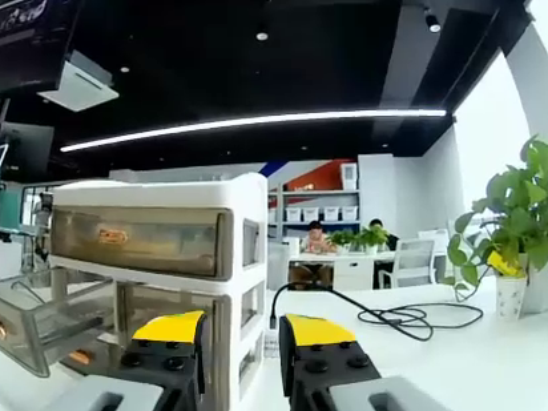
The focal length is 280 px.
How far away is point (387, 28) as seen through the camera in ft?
7.198

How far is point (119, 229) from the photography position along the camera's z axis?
230 millimetres

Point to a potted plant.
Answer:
(528, 218)

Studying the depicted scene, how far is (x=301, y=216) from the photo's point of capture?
526.3 centimetres

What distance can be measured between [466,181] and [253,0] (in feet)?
11.277

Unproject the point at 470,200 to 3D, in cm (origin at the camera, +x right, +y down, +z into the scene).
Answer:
(267.5, -4.6, 313.4)

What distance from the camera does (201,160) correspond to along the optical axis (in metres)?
5.587

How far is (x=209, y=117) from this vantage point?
13.539 ft

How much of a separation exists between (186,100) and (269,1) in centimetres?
207.1

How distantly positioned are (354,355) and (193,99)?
4.024 meters

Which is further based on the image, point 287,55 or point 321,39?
point 287,55

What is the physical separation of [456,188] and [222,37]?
12.159ft

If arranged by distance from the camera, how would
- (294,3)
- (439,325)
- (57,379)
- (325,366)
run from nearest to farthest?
(325,366), (57,379), (439,325), (294,3)

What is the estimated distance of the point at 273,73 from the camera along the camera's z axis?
10.309 feet

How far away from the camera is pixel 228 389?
7.87 inches

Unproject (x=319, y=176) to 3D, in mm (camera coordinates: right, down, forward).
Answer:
(893, -562, 5379)

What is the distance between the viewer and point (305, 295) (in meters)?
0.858

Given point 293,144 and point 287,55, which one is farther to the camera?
point 293,144
